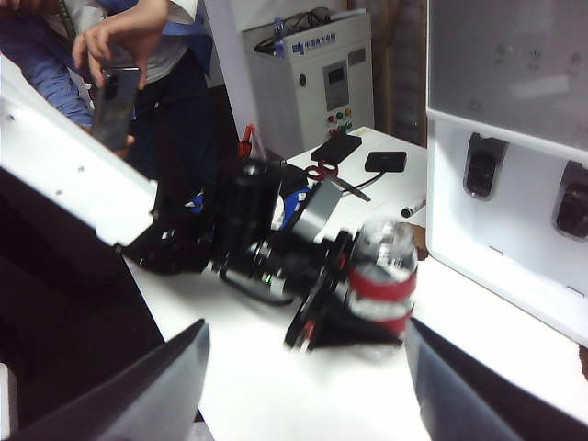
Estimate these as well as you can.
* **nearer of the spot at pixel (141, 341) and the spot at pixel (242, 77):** spot at pixel (141, 341)
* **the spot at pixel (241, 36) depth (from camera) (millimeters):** 2036
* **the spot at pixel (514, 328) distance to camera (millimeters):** 479
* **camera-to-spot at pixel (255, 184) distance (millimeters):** 384
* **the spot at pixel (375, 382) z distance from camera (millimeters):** 451
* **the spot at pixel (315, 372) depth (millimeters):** 472
